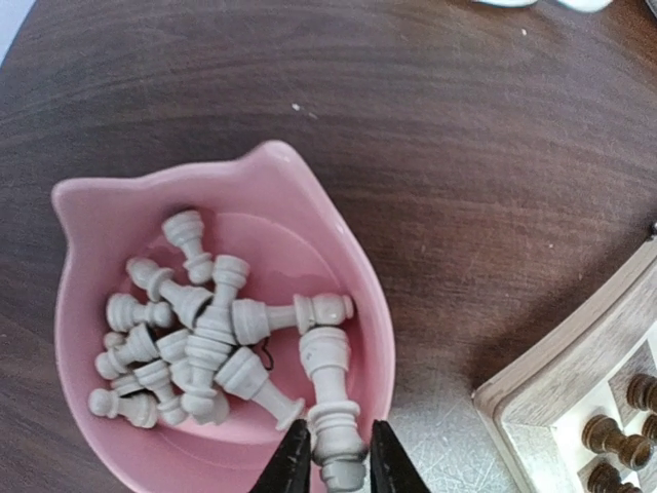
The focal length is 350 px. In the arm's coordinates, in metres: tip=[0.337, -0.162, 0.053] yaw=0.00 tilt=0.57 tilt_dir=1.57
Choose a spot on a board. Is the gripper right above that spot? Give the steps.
Board: at (537, 406)
Where the gripper would land: (341, 436)
Gap right in the picture ≈ 0.076 m
Gap up in the picture ≈ -0.002 m
Picture right, in the arm's axes = (cos(yaw), sin(yaw)) = (cos(0.00), sin(0.00)) = (1.000, 0.000)
Picture up, in the arm's axes = (-sin(yaw), cos(yaw)) = (0.000, 1.000)
Move = gap right × picture right + gap up × picture up = 0.076 × (1.000, 0.000) + (-0.002) × (0.000, 1.000) = (0.076, -0.002) m
Target = tip + move = (0.337, -0.162) + (0.076, -0.002) = (0.413, -0.164) m
Distance to move = √(0.076² + (-0.002)²) = 0.076 m
Lined up (within 0.02 m)? 0.076 ≥ 0.02, so no
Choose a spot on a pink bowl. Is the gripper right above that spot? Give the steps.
Pink bowl: at (268, 213)
Where the gripper would land: (341, 436)
Gap right in the picture ≈ -0.027 m
Gap up in the picture ≈ 0.073 m
Picture right, in the arm's axes = (cos(yaw), sin(yaw)) = (cos(0.00), sin(0.00)) = (1.000, 0.000)
Picture up, in the arm's axes = (-sin(yaw), cos(yaw)) = (0.000, 1.000)
Move = gap right × picture right + gap up × picture up = -0.027 × (1.000, 0.000) + 0.073 × (0.000, 1.000) = (-0.027, 0.073) m
Target = tip + move = (0.337, -0.162) + (-0.027, 0.073) = (0.310, -0.089) m
Distance to move = √((-0.027)² + 0.073²) = 0.078 m
Lined up (within 0.02 m)? 0.078 ≥ 0.02, so no
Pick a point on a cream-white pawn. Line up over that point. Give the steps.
Cream-white pawn: at (183, 228)
Where the gripper would land: (341, 436)
Gap right in the picture ≈ -0.059 m
Gap up in the picture ≈ 0.067 m
Picture right, in the arm's axes = (cos(yaw), sin(yaw)) = (cos(0.00), sin(0.00)) = (1.000, 0.000)
Picture up, in the arm's axes = (-sin(yaw), cos(yaw)) = (0.000, 1.000)
Move = gap right × picture right + gap up × picture up = -0.059 × (1.000, 0.000) + 0.067 × (0.000, 1.000) = (-0.059, 0.067) m
Target = tip + move = (0.337, -0.162) + (-0.059, 0.067) = (0.278, -0.095) m
Distance to move = √((-0.059)² + 0.067²) = 0.089 m
Lined up before moving (within 0.02 m)? 0.089 ≥ 0.02, so no
